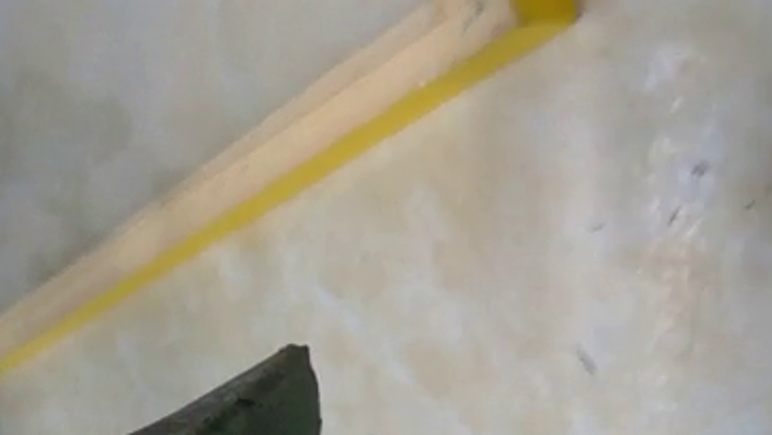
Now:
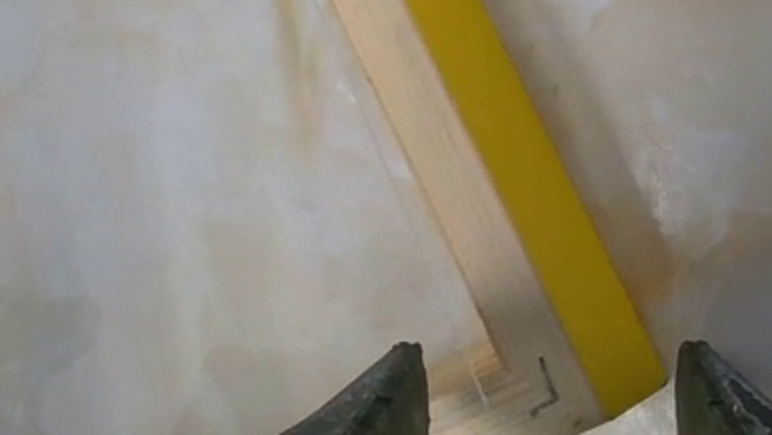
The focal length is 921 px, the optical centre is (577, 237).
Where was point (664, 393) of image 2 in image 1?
[578, 30]
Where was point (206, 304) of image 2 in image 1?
out of view
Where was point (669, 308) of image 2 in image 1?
out of view
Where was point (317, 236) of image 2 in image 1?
out of view
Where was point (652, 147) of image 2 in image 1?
out of view
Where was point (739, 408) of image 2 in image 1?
on the gripper
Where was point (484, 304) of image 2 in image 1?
out of view
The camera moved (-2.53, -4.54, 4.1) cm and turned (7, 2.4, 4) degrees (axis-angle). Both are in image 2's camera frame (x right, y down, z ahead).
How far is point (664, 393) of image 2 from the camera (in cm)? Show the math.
In image 1: (578, 30)
Lens distortion: small
Corrected for the turn = (578, 30) rotated by (-7, -2.4, -4) degrees = (529, 147)
Parallax in y = 147 - 393 = -246 px
Pixels from centre = 147 - 237 = -90 px
Depth = (focal length × move down - pixels from centre × move ahead) / parallax = (921 × (-4.54) - (-90) × 4.1) / (-246) = (-4181.34 - (-369)) / (-246) = -3812.34 / (-246) = 15.5 cm
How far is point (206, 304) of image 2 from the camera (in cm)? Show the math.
In image 1: out of view, so can't triangulate
Depth ≈ 21.7 cm
